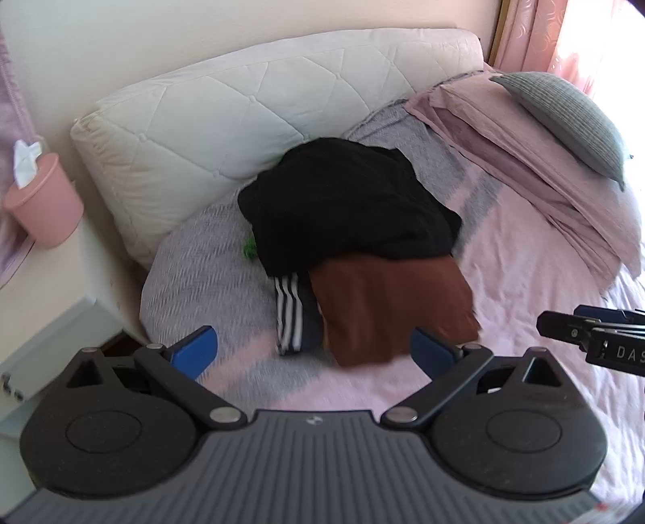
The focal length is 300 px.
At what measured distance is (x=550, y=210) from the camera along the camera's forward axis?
57.6cm

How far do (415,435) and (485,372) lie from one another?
0.04 metres

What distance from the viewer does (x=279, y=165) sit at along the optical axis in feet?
1.90

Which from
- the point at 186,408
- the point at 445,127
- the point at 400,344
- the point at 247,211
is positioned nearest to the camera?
the point at 186,408

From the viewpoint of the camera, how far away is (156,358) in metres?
0.08

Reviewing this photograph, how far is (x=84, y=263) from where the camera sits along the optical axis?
0.41 meters

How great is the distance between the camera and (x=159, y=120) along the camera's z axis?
45.6 centimetres

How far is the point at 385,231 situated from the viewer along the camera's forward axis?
1.457ft

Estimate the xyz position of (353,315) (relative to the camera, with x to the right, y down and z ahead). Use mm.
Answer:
(54, 78, 422)

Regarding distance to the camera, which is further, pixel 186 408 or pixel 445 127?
pixel 445 127

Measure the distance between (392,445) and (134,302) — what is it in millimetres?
710

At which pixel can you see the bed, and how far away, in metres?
(524, 282), 0.502 metres

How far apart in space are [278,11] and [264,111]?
0.972ft

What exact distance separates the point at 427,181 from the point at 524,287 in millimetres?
316

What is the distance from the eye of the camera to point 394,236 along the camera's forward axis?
442 mm

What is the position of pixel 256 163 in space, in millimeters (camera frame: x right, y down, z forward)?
(-120, -200, 594)

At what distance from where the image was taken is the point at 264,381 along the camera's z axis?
0.41m

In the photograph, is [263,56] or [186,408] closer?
[186,408]
